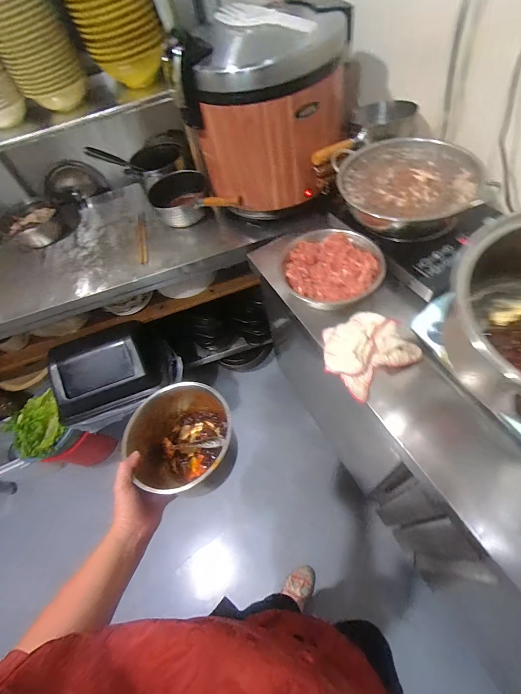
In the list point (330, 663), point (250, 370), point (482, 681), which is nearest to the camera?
point (330, 663)

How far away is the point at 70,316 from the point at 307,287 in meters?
0.891

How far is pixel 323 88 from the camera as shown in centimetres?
70.8

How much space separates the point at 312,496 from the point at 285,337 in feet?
2.160

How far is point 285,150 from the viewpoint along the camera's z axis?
773 millimetres

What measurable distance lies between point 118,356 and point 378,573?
44.91 inches

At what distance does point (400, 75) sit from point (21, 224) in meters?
1.321

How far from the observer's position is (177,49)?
667mm

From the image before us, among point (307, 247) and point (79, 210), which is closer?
point (307, 247)

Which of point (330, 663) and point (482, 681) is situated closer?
point (330, 663)

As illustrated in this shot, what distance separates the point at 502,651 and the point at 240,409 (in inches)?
44.68

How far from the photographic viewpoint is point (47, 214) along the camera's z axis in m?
1.213

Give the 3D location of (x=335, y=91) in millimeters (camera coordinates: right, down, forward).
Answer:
(174, -593, 753)

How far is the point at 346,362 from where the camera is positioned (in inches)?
25.22

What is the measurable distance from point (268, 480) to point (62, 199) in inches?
51.63

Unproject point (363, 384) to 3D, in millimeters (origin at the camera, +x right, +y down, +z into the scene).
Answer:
(199, 72, 631)

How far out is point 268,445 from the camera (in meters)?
1.423

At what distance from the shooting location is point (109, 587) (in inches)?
16.21

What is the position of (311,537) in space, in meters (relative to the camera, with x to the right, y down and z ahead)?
(0.193, 0.724, 1.237)

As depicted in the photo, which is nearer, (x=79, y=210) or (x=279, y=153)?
(x=279, y=153)

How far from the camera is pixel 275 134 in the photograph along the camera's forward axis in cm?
74.1

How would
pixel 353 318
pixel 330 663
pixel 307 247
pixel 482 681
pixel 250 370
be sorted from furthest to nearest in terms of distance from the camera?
pixel 250 370 > pixel 482 681 > pixel 307 247 > pixel 353 318 > pixel 330 663

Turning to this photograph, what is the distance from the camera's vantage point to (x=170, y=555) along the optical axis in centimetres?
120.7
